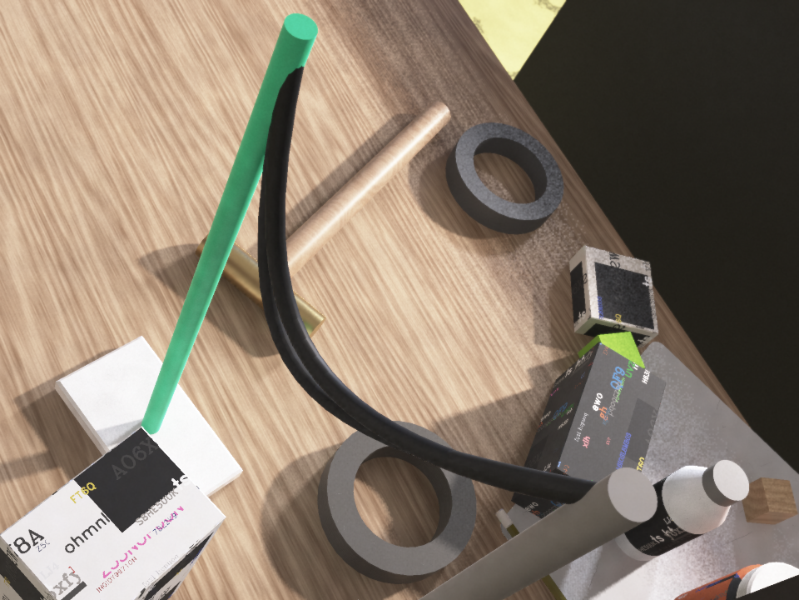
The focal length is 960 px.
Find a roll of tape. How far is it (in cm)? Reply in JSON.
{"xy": [369, 545], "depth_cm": 66.5}
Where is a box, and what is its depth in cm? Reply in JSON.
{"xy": [612, 295], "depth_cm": 85.7}
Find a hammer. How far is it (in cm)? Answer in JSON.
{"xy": [337, 212], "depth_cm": 79.8}
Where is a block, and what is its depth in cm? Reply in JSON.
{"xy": [769, 502], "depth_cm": 80.3}
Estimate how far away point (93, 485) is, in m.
0.484
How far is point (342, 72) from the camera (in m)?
0.916
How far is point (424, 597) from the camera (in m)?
0.480
